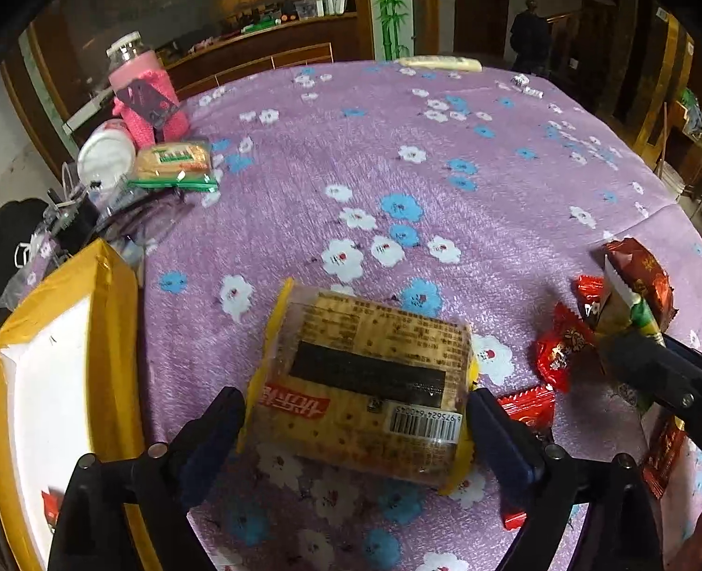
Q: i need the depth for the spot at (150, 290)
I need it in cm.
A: around 16.1 centimeters
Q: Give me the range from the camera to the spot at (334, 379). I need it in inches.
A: around 4.1 inches
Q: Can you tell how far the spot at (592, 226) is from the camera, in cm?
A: around 16.6 centimeters
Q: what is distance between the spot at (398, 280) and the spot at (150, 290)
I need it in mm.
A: around 161 millimeters
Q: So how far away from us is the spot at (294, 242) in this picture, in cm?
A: around 16.9 centimeters
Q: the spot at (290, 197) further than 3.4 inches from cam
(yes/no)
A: yes
